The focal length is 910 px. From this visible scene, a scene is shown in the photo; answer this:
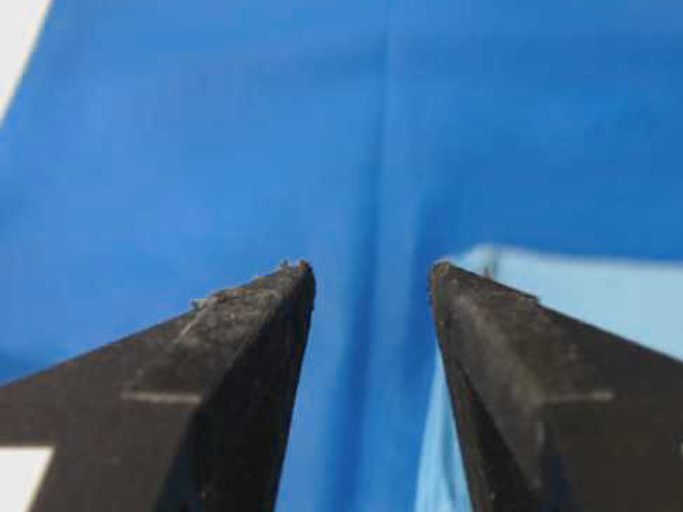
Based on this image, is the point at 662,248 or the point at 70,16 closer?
the point at 662,248

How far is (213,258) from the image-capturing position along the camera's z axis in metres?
0.475

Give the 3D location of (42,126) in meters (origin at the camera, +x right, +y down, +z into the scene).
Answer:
(-0.172, -0.074, 0.530)

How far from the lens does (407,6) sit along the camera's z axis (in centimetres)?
55.6

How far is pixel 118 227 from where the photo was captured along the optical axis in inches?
19.28

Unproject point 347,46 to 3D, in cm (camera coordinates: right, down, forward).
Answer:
(0.3, -12.5, 54.3)

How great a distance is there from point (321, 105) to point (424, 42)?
75mm

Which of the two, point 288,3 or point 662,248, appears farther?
point 288,3

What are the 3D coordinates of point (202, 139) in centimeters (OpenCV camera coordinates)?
(-7.8, -6.6, 51.6)

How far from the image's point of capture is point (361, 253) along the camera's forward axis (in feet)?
1.537

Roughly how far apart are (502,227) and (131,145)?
213 millimetres

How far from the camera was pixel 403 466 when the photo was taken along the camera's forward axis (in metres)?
0.409

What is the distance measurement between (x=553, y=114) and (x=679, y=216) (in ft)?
0.298

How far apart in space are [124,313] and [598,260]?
0.240m

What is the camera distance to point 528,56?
528mm

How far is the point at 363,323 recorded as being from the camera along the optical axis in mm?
448

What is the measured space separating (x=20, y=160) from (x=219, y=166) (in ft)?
0.373

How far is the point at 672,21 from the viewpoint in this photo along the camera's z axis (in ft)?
1.747

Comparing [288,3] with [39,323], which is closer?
[39,323]

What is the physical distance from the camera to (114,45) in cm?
56.0

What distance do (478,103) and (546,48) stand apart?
5.7 centimetres
